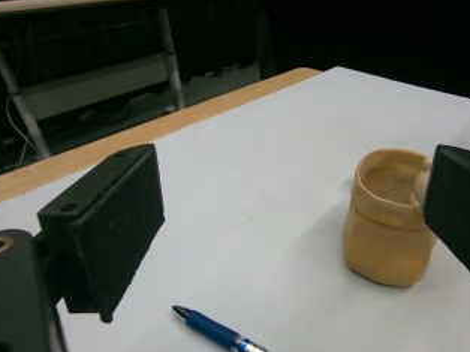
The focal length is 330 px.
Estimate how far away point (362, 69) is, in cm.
112.3
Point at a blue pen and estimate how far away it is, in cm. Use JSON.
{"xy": [216, 334], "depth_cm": 21.5}
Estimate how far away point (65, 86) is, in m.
1.512
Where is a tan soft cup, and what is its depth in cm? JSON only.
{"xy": [389, 222], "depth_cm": 22.0}
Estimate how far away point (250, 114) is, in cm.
50.8
